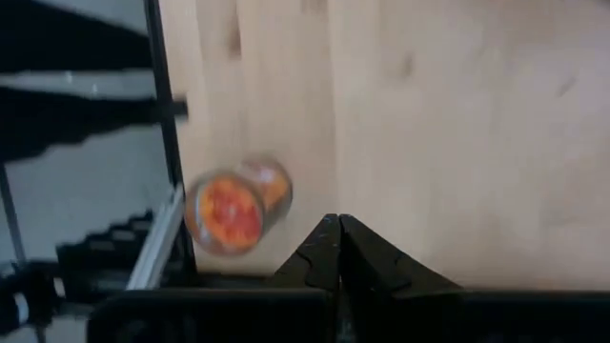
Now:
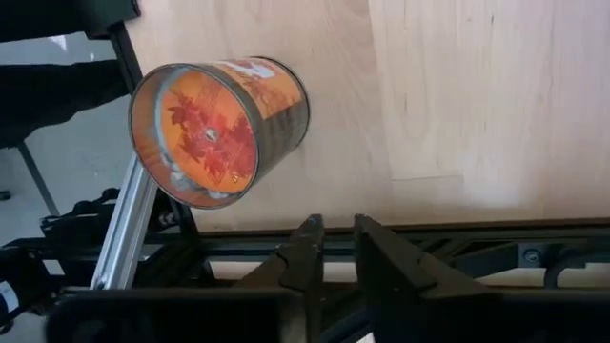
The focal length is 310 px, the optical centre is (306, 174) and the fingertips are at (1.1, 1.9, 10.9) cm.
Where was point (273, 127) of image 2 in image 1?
[270, 210]
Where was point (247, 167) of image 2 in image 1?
[251, 233]
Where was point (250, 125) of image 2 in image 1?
[259, 211]
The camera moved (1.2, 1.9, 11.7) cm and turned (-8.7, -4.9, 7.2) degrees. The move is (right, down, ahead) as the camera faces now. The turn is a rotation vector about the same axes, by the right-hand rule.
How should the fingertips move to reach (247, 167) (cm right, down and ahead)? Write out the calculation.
Same point in image 1: (251, 233)
Lens distortion: small
With the camera's turn undone = (251, 233) rotated by (8.7, 4.9, -7.2) degrees = (283, 190)
Disparity in x = 283 - 247 = 36 px
Pixels from centre = 283 - 306 = -23 px
Depth = (focal length * move right - pixels from centre * move ahead) / disparity = (310 * 1.2 - (-23) * 11.7) / 36 = (372 - (-269.1)) / 36 = 641.1 / 36 = 17.8 cm
Right of the camera = (x - centre x) * depth / focal length = (247 - 306) * 17.8 / 310 = -3.4 cm
Down from the camera = (y - centre y) * depth / focal length = (167 - 174) * 17.8 / 310 = -0.4 cm
From the fingertips = (right, down, depth) - fingertips = (-3.4, -0.4, 17.8) - (1.1, 1.9, 10.9) = (-4.5, -2.3, 6.9) cm
Between the fingers? no
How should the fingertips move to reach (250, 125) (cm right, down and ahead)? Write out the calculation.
Same point in image 1: (259, 211)
Lens distortion: small
With the camera's turn undone = (259, 211) rotated by (8.7, 4.9, -7.2) degrees = (288, 168)
Disparity in y = 168 - 125 = 43 px
Pixels from centre = 168 - 174 = -6 px
Depth = (focal length * move down - pixels from centre * move ahead) / disparity = (310 * 1.9 - (-6) * 11.7) / 43 = (589 - (-70.2)) / 43 = 659.2 / 43 = 15.3 cm
Right of the camera = (x - centre x) * depth / focal length = (250 - 306) * 15.3 / 310 = -2.8 cm
Down from the camera = (y - centre y) * depth / focal length = (125 - 174) * 15.3 / 310 = -2.4 cm
From the fingertips = (right, down, depth) - fingertips = (-2.8, -2.4, 15.3) - (1.1, 1.9, 10.9) = (-3.9, -4.3, 4.4) cm
Between the fingers? no
